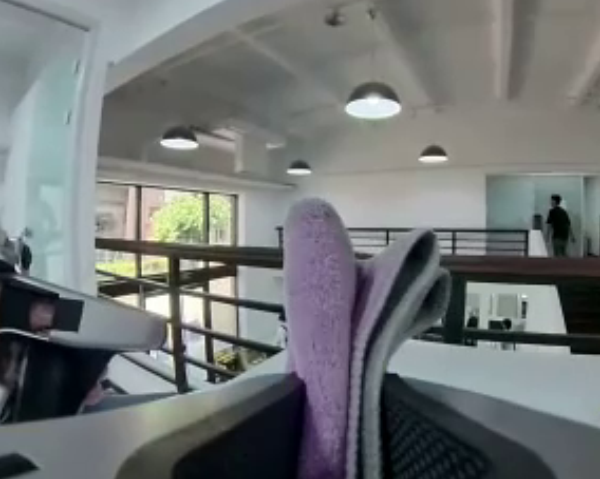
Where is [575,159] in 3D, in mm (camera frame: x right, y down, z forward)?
(5354, -1547, 4756)

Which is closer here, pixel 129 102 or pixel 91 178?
pixel 91 178

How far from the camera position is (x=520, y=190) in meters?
5.548

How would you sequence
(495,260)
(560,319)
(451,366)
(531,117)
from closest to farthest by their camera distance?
(451,366)
(495,260)
(560,319)
(531,117)

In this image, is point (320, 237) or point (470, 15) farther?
point (470, 15)

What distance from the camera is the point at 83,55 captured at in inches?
68.46

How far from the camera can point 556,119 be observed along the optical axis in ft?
15.907

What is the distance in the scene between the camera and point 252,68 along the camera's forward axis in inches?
186.84

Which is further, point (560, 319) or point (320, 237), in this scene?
point (560, 319)

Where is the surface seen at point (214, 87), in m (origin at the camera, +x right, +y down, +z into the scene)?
(-1.581, -2.684, 5.352)

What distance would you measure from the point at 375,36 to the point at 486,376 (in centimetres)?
439.5

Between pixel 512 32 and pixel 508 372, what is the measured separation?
4.817 m

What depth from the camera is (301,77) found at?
4.865m

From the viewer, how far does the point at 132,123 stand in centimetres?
500.8

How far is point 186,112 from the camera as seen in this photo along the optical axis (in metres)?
5.656

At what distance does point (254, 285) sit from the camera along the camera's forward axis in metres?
7.782

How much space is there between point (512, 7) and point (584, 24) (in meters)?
1.240

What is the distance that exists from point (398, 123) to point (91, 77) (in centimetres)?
596.4

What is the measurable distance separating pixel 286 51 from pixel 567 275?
4662mm

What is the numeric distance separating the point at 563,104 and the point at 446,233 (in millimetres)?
3639

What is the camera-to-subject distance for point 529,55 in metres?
3.730

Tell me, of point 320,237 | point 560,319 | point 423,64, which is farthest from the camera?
point 423,64

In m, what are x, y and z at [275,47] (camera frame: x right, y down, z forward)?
(-0.409, -2.735, 4.153)
